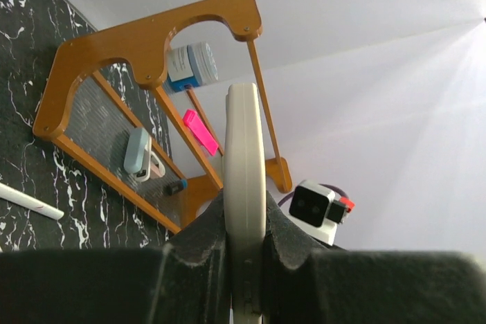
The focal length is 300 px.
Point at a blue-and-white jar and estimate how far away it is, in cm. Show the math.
Position in the image: (192, 65)
Edges: (185, 46), (195, 87)
Apparent size = √((195 − 185)² + (87 − 46)²) = 42 px
True size ≈ 6.1 cm
Depth = focal length × true size ÷ apparent size = 300 × 6.1 ÷ 42 = 43.6 cm
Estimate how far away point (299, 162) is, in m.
0.829
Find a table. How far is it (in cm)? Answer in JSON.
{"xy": [3, 75], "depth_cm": 34.6}
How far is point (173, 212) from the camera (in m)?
0.730
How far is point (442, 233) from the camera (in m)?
0.728
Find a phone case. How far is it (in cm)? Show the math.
Position in the image: (244, 131)
Edges: (223, 203), (265, 203)
Apparent size = 265 − 223 = 42 px
True size ≈ 1.3 cm
Depth = focal length × true size ÷ apparent size = 300 × 1.3 ÷ 42 = 9.3 cm
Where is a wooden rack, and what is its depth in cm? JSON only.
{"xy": [142, 40], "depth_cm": 41.5}
